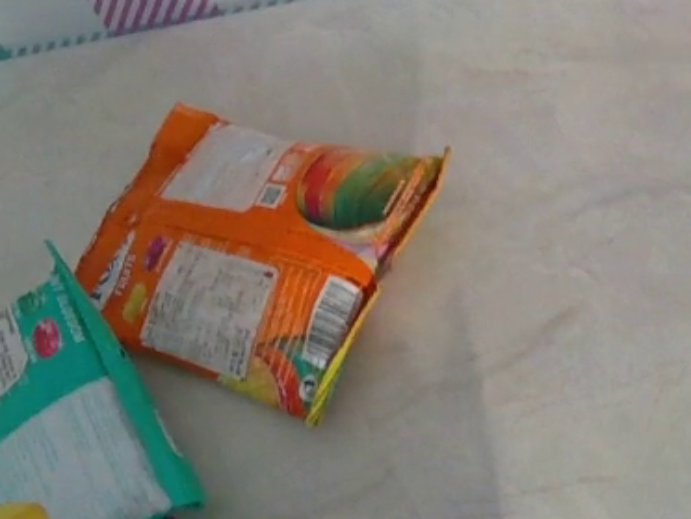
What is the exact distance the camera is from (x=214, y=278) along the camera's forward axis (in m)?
0.319

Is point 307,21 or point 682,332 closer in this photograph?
point 682,332

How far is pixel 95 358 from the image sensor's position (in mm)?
296

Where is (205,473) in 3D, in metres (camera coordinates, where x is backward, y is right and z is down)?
(-0.303, -0.057, 0.087)

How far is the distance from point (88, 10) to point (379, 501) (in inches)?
16.20

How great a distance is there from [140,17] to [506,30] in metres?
0.267

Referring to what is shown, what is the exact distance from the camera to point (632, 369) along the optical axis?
0.888 feet

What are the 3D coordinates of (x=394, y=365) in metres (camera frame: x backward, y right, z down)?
(-0.303, 0.021, 0.044)

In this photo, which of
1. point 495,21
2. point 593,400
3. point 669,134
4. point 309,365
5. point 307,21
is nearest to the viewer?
point 593,400

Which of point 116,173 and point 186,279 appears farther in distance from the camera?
point 116,173

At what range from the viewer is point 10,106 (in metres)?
0.500

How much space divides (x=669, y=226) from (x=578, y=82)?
0.098 m

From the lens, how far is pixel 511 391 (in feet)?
0.922

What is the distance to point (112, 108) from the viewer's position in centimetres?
46.3

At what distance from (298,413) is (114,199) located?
19.0 cm

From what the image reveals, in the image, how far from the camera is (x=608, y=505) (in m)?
0.247

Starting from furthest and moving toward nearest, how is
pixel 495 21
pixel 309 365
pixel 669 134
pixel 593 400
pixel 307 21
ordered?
pixel 307 21 → pixel 495 21 → pixel 669 134 → pixel 309 365 → pixel 593 400

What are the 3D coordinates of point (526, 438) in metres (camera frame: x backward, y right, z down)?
(-0.269, 0.068, 0.067)

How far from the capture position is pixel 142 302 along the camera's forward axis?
0.336 metres

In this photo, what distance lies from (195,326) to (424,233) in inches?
4.32

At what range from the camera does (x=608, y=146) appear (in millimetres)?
332

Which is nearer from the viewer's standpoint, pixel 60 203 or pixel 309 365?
pixel 309 365

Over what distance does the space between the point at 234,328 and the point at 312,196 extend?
0.214ft
